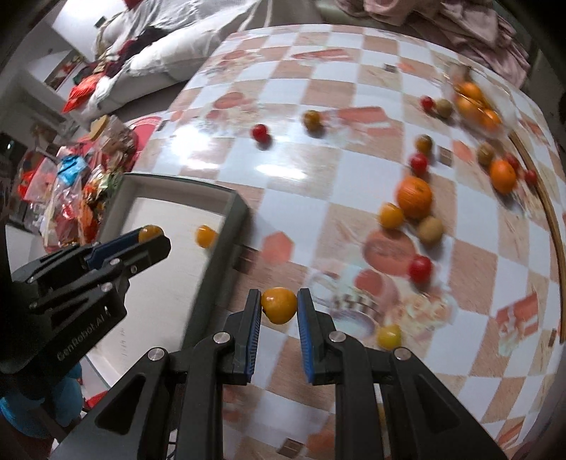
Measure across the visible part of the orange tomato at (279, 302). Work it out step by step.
Actual span ≈ 2.1 cm
Endpoints: (279, 287), (279, 325)
Span in pixels = 325 - 287 = 38 px
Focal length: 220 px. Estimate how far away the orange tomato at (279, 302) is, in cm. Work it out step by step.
Distance = focal length * actual span / span in pixels = 220 * 2.1 / 38 = 12.2 cm
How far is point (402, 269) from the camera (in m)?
0.169
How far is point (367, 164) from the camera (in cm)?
19.9
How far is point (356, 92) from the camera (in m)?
0.223
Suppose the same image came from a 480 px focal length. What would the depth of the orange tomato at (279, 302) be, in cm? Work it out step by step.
Distance = focal length * actual span / span in pixels = 480 * 2.1 / 38 = 26.5 cm
